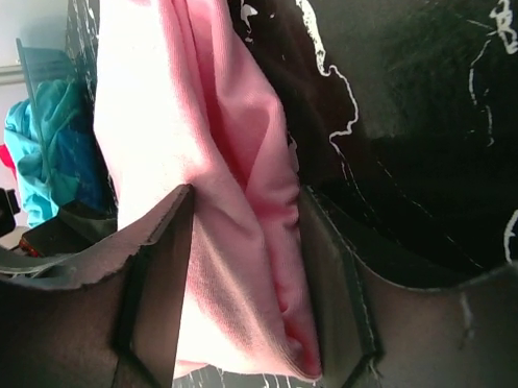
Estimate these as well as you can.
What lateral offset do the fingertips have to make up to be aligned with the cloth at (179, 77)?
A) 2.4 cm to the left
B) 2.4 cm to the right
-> A
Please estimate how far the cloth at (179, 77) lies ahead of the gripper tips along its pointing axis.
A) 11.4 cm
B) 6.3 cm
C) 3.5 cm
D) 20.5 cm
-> C
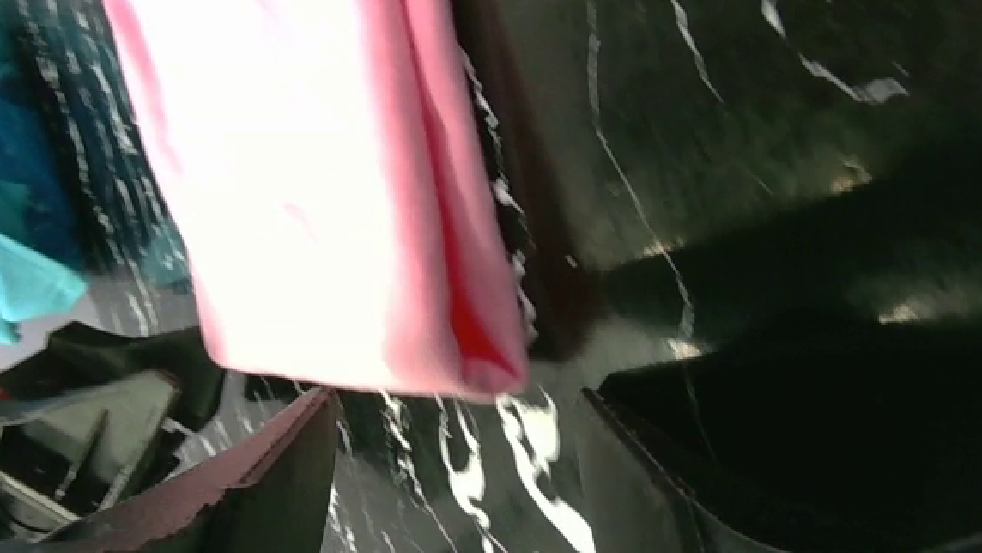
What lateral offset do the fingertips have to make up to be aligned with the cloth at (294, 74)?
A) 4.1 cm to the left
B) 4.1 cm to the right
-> A
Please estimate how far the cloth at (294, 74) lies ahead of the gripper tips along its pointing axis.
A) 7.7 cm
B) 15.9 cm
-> A
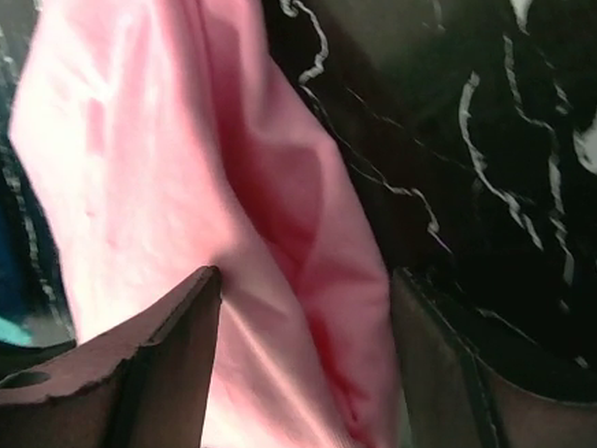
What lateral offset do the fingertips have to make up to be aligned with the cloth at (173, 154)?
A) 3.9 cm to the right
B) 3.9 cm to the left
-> B
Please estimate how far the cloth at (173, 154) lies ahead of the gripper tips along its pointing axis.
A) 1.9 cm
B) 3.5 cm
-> B
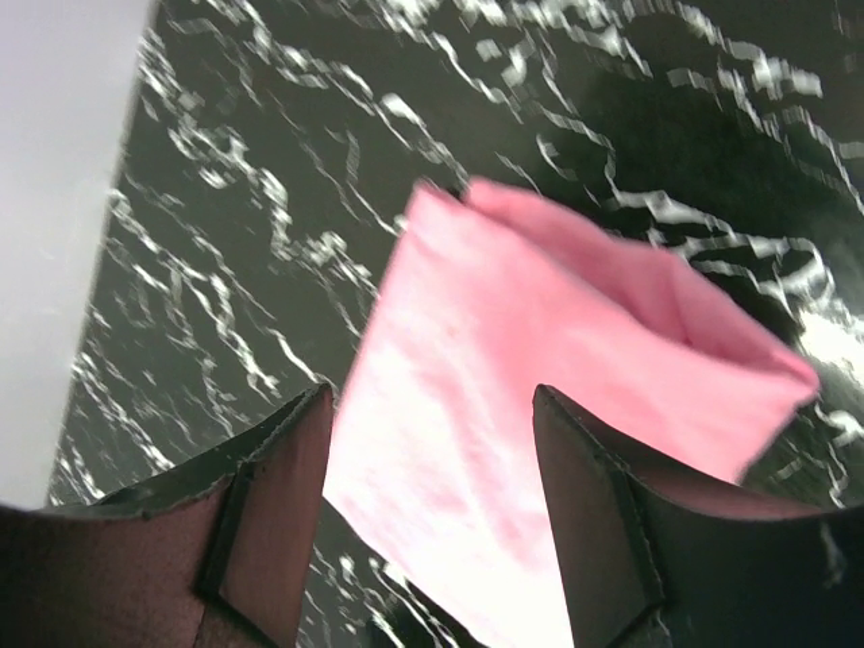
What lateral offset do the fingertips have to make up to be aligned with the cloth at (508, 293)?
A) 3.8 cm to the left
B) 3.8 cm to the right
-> B
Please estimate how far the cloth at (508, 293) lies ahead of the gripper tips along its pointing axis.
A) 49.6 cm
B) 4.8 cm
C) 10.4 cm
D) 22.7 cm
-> C
